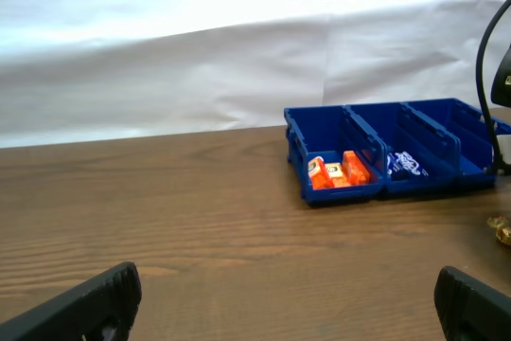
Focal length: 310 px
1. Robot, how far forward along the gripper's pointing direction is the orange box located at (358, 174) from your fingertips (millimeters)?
Still 296 mm.
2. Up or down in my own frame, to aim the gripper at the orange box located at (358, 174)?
Move the gripper down.
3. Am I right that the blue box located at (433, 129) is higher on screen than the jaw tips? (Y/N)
Y.
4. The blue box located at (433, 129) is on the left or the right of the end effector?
The blue box located at (433, 129)? right.
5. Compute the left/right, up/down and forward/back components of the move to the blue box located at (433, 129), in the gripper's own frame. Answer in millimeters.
Move 187 mm to the right, 62 mm down and 343 mm forward.
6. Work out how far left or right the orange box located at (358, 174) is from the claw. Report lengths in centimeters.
That's 8.2 cm to the right.
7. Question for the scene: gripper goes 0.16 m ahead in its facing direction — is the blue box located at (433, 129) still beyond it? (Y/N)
Y
